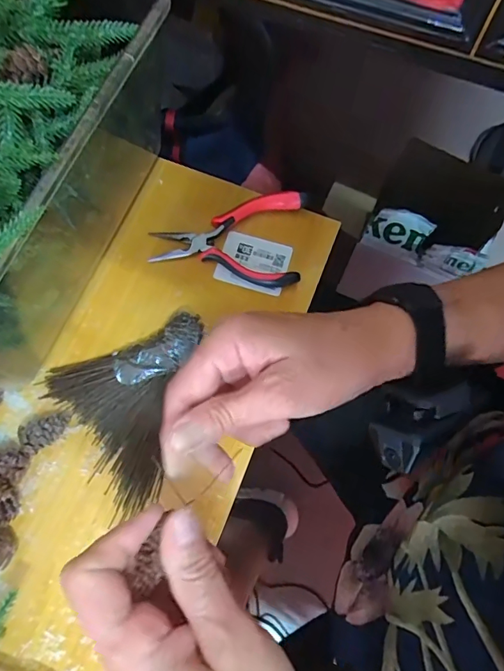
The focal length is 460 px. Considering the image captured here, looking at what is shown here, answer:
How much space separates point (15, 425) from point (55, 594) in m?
0.123

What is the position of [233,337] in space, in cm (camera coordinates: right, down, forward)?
(-0.9, 0.1, 22.6)

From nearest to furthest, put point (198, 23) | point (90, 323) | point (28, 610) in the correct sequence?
point (28, 610), point (90, 323), point (198, 23)

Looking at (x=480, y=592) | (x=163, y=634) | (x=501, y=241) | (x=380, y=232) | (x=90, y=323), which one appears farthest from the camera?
(x=501, y=241)

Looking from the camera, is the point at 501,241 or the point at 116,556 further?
the point at 501,241

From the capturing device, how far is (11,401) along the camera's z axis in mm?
351

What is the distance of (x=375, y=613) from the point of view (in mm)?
307

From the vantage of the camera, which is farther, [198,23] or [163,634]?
[198,23]

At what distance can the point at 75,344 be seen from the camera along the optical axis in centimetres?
36.9

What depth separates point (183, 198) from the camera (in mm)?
435

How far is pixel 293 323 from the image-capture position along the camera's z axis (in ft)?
0.745

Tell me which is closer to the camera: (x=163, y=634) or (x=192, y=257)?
(x=163, y=634)

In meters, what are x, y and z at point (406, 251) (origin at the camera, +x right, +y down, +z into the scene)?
(0.234, -0.127, 0.693)

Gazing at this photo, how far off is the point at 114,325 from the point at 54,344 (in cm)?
4.8

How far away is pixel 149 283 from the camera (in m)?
0.391

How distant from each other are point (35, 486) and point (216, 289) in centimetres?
20.6

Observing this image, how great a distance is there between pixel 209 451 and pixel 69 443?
15.5 cm

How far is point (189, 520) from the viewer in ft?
0.656

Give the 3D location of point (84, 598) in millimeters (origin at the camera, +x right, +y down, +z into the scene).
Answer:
(-65, 102, 178)

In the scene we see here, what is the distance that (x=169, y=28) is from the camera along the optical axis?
595 mm

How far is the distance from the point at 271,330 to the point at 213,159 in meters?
0.525

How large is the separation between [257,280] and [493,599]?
264 mm

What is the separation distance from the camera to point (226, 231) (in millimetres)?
402
